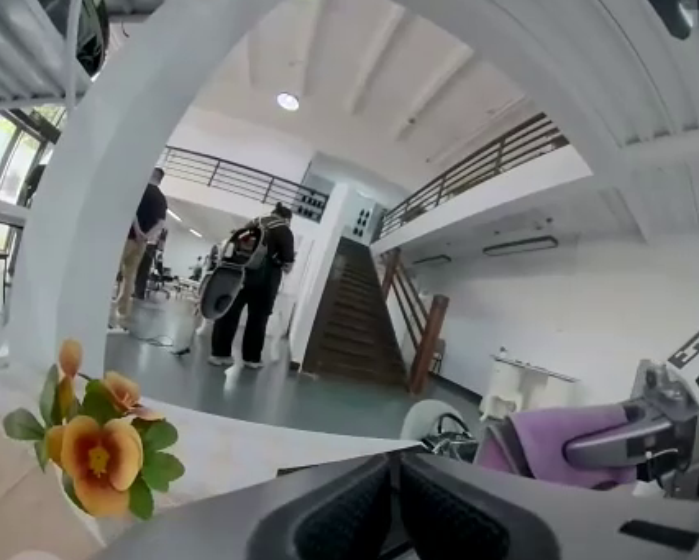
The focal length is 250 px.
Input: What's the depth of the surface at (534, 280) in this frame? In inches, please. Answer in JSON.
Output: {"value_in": 112.0}
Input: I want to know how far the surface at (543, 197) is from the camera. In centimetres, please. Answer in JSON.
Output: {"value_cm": 195.4}
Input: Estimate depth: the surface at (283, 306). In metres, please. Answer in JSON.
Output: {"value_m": 2.712}
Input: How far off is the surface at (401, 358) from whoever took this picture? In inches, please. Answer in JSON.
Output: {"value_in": 129.2}
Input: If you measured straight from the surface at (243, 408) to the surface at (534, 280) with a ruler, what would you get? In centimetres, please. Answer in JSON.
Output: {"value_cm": 360.4}
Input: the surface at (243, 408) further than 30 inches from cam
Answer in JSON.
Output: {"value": true}
